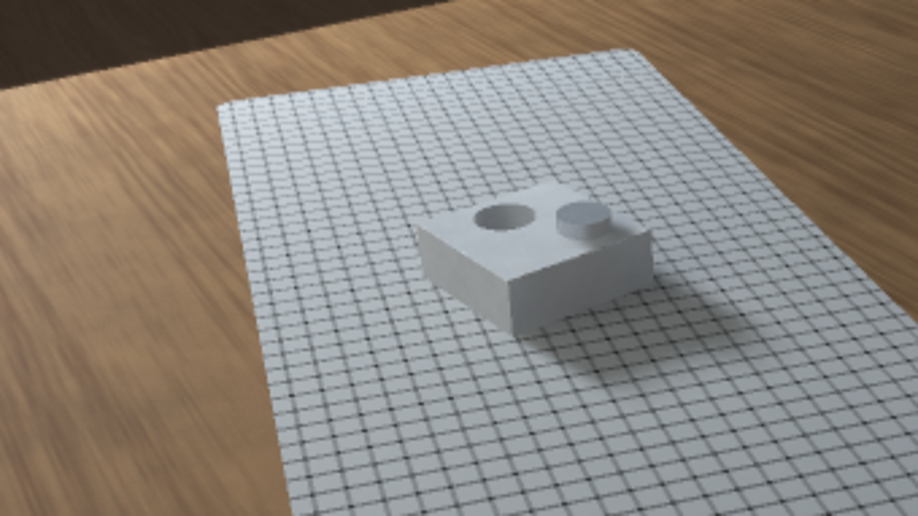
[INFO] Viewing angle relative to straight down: 64°
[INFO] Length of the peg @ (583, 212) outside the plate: 7 mm
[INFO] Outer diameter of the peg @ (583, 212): 23 mm
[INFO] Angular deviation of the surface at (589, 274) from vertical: 0°
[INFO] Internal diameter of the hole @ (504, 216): 27 mm
